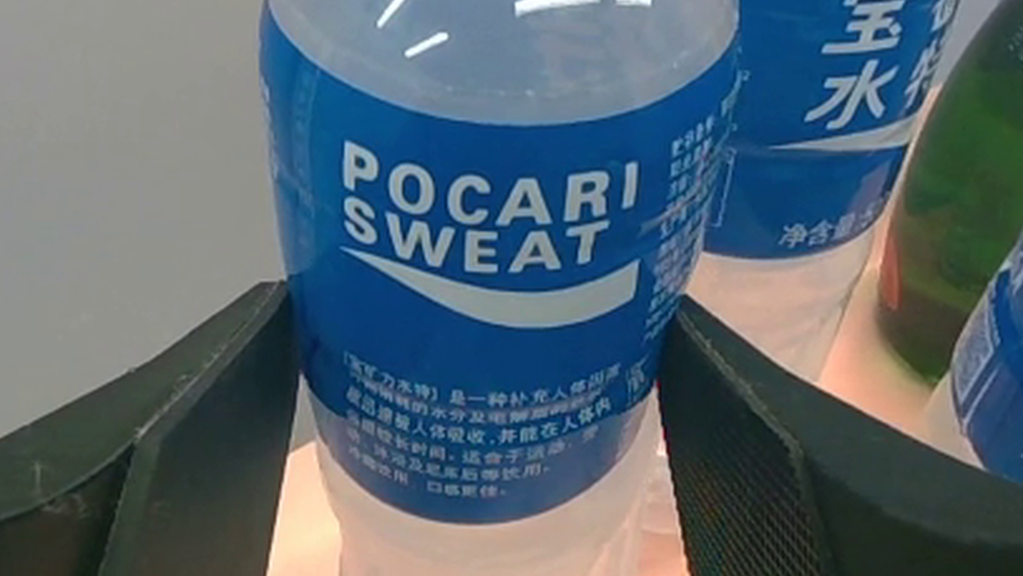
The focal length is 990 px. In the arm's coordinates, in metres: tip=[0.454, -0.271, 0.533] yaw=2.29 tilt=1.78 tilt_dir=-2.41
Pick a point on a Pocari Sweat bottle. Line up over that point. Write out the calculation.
Pocari Sweat bottle: at (503, 74)
Where the gripper would land: (471, 309)
Gap right in the picture: about 0.001 m
Gap up in the picture: about -0.020 m (measured in the arm's xy plane; from this camera angle, the point appears above the landing spot)
Picture right, in the arm's axes = (cos(yaw), sin(yaw)) = (cos(2.29), sin(2.29)) = (-0.659, 0.752)
Picture up, in the arm's axes = (-sin(yaw), cos(yaw)) = (-0.752, -0.659)
Move = gap right * picture right + gap up * picture up = 0.001 * (-0.659, 0.752) + (-0.020) * (-0.752, -0.659) = (0.014, 0.014) m
Target = tip + move = (0.454, -0.271) + (0.014, 0.014) = (0.468, -0.257) m
Distance to move = sqrt(0.014^2 + 0.014^2) = 0.01980 m
Lined up already (within 0.02 m)? 0.01980 < 0.02, so yes
